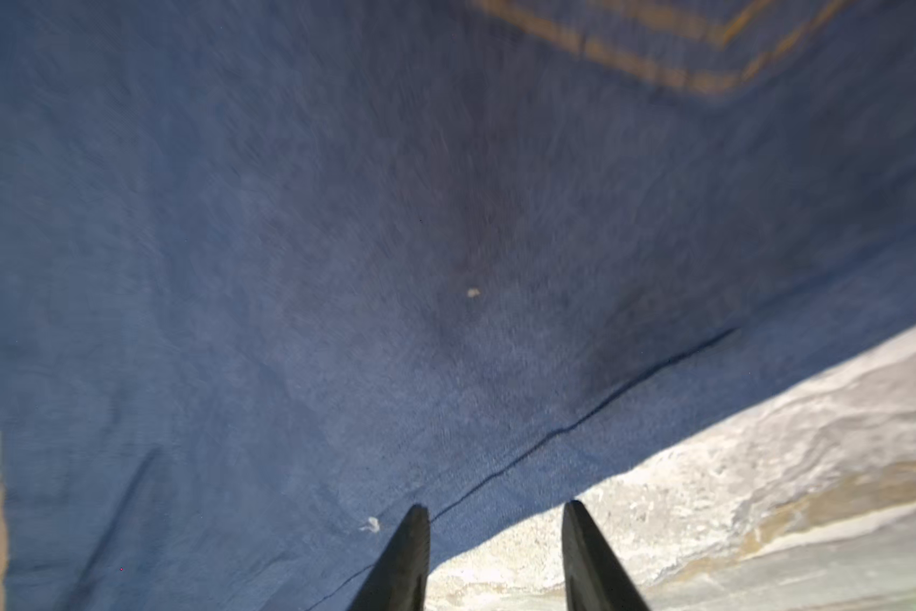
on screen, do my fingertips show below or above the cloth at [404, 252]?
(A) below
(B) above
(A)
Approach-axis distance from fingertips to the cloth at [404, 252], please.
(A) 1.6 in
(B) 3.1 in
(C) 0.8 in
(A)
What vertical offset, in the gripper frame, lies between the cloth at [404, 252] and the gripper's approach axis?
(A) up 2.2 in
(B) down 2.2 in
(A)
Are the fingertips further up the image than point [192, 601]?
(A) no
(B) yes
(B)
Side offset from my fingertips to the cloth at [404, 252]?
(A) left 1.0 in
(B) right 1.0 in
(A)
